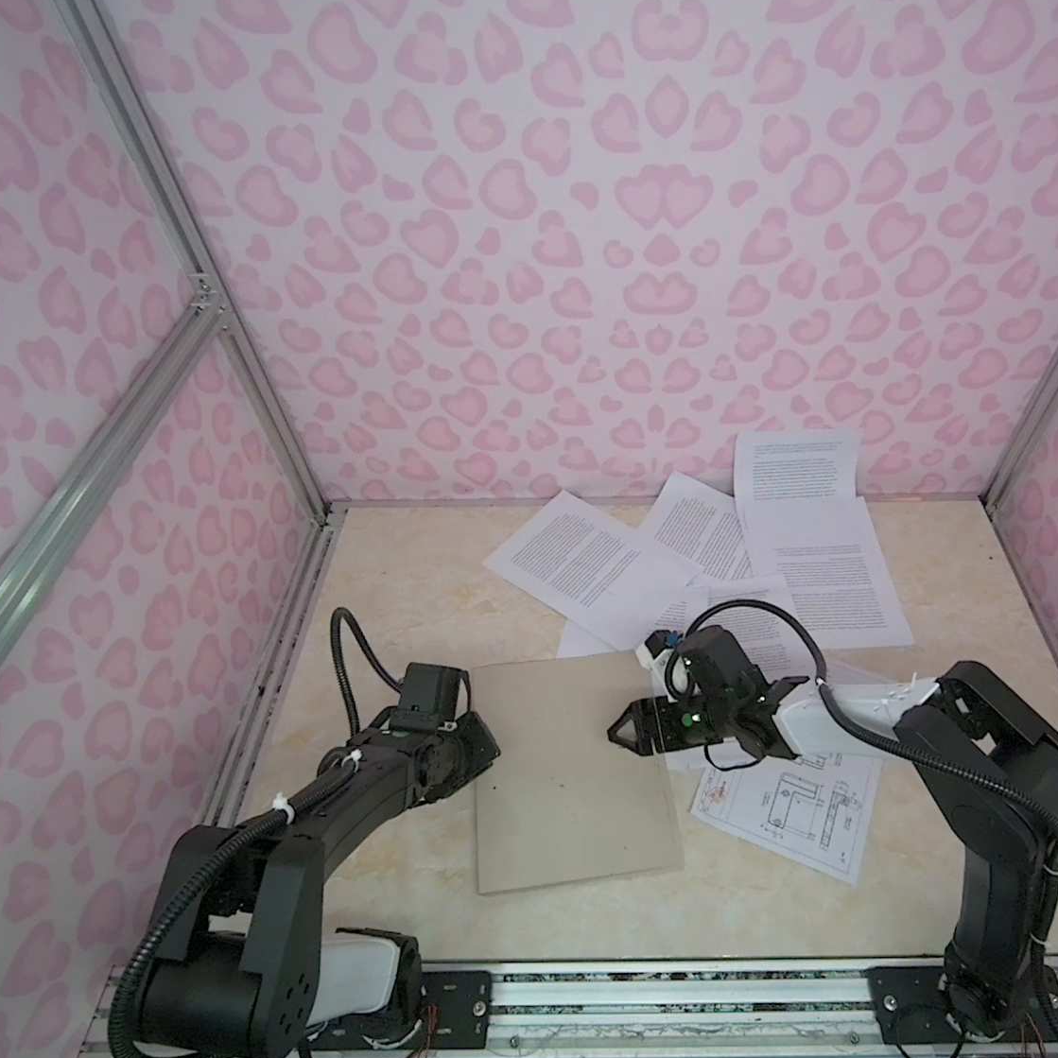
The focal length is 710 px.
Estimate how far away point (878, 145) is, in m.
0.84
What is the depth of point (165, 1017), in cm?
41.7
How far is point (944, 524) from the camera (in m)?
1.21
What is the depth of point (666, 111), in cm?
82.1
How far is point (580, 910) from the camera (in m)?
0.82
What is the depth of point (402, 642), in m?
1.06
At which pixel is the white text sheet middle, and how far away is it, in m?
(685, 502), 1.234 m
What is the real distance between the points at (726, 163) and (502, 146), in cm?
27.1
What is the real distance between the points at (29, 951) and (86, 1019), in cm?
12.7
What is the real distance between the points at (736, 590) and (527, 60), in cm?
74.1
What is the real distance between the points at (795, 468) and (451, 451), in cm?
58.2
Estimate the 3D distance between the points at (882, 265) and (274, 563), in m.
1.02
